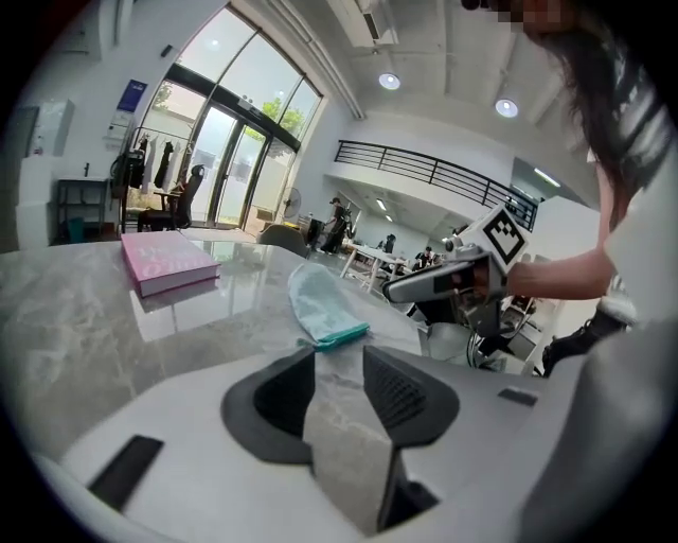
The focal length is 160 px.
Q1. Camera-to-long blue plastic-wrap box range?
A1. There isn't a long blue plastic-wrap box in this view.

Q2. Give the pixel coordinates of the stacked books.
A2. This photo doesn't show any stacked books.

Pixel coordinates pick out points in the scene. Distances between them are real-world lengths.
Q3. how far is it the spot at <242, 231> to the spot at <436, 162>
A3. Around 5.20 m.

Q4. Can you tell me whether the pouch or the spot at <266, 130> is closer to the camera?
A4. The pouch.

